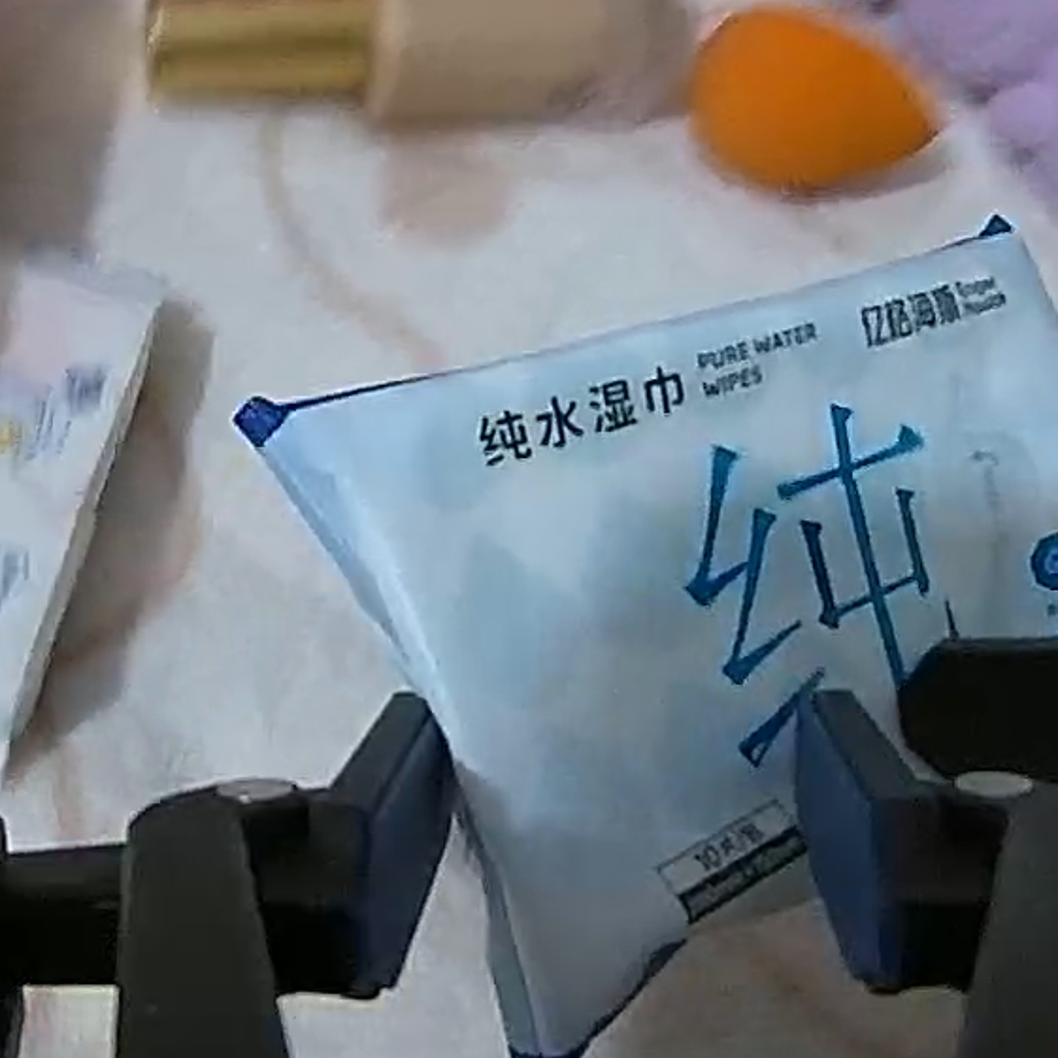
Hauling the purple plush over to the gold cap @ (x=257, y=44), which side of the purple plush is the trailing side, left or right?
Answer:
right
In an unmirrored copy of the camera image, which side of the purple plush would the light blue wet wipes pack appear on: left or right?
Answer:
left
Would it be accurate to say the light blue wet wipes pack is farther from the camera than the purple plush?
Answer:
no
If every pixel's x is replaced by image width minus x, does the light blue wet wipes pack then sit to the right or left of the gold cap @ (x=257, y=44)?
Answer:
left
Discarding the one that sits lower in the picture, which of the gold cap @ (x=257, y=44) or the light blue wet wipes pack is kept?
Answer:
the gold cap
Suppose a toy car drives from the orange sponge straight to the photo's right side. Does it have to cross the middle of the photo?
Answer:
no
